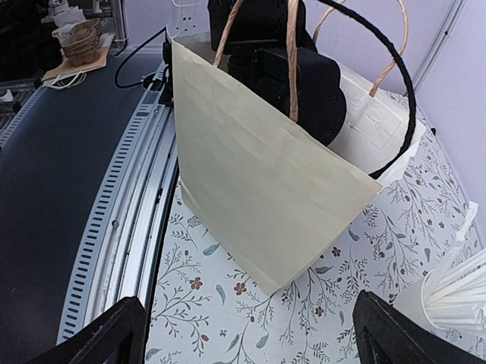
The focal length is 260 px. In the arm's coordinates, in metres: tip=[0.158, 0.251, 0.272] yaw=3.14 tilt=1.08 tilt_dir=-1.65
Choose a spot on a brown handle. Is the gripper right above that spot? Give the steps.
Brown handle: pixel (294, 62)
Going straight down, the gripper lands at: (220, 334)
Error right in the image ≈ 0.028 m
Error up in the image ≈ 0.132 m
Image right, in the arm's axes = (cos(yaw), sin(yaw)) = (cos(3.14), sin(3.14)) = (-1.000, 0.002)
Image up, in the arm's axes = (-sin(yaw), cos(yaw)) = (-0.002, -1.000)
Move = error right × image right + error up × image up = 0.028 × (-1.000, 0.002) + 0.132 × (-0.002, -1.000) = (-0.028, -0.132) m
New position = tip + move = (0.158, 0.251) + (-0.028, -0.132) = (0.130, 0.119) m
Length of the move = √((-0.028)² + (-0.132)²) = 0.135 m
Lined up (within 0.02 m)? 0.135 ≥ 0.02, so no
